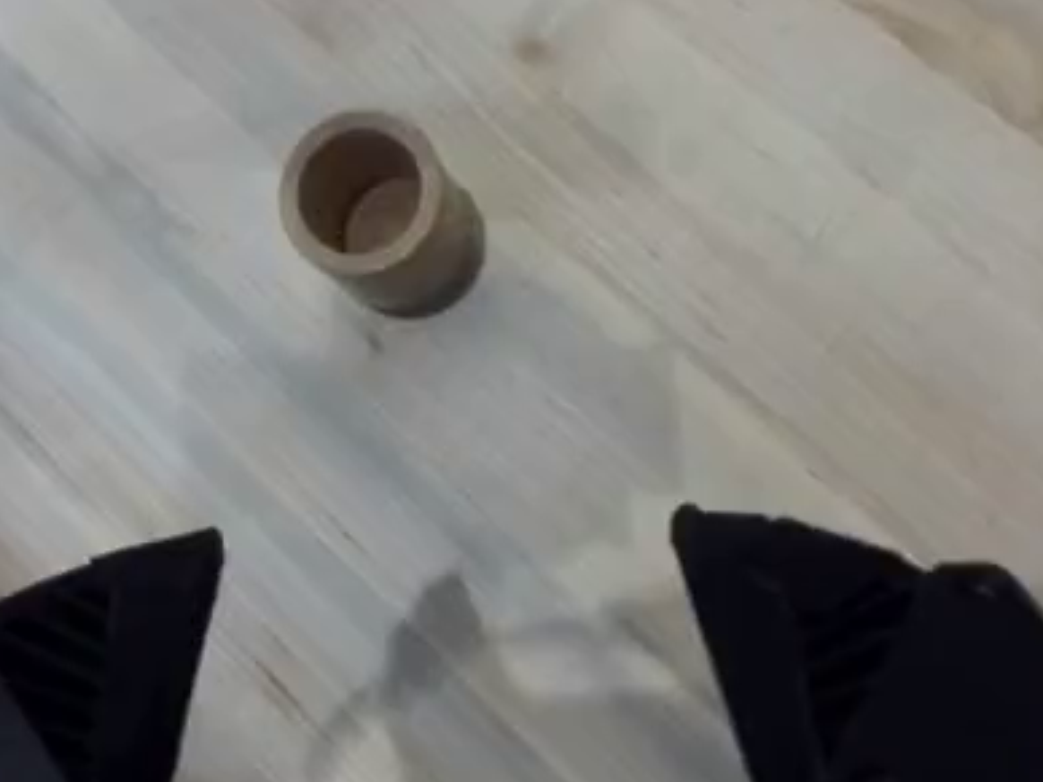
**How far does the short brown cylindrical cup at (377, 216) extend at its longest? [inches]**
3.2 inches.

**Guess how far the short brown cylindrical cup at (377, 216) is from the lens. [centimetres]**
38.4 centimetres.

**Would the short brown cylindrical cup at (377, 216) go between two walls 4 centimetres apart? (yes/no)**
No.

